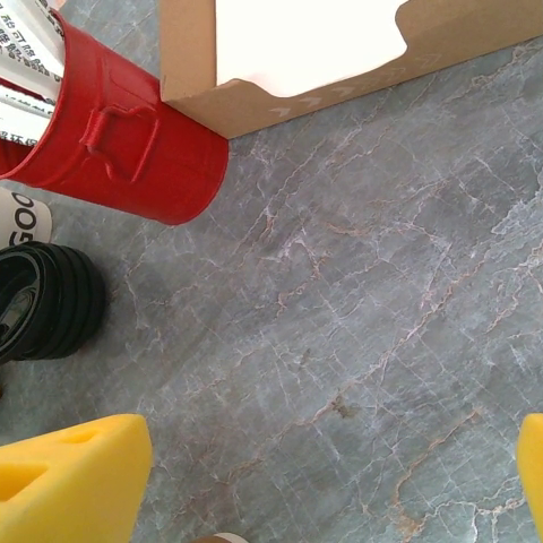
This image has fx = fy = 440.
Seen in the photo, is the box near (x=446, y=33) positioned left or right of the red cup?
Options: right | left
right
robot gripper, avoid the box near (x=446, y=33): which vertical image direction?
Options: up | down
down
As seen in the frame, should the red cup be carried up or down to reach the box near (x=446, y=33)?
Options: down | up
up
